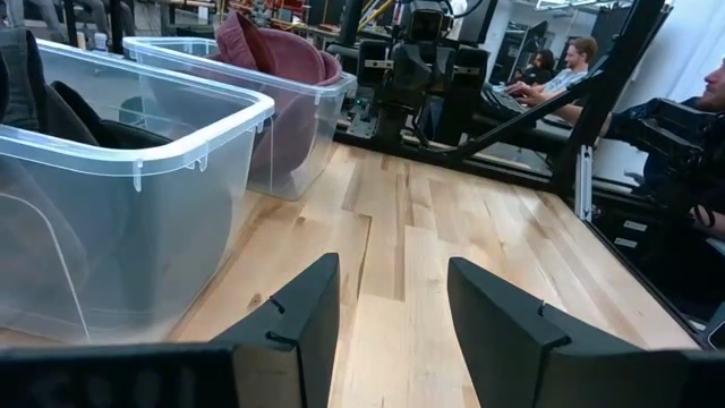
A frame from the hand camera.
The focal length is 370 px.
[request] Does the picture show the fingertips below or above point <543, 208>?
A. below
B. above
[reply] A
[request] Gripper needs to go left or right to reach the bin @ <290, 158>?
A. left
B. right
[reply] A
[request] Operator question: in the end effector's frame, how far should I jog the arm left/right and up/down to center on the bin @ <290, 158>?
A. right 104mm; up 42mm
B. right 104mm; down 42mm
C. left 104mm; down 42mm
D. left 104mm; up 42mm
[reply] C
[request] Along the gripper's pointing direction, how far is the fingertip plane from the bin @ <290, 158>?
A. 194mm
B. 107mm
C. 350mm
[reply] C
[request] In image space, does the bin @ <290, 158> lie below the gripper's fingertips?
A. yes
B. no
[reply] B
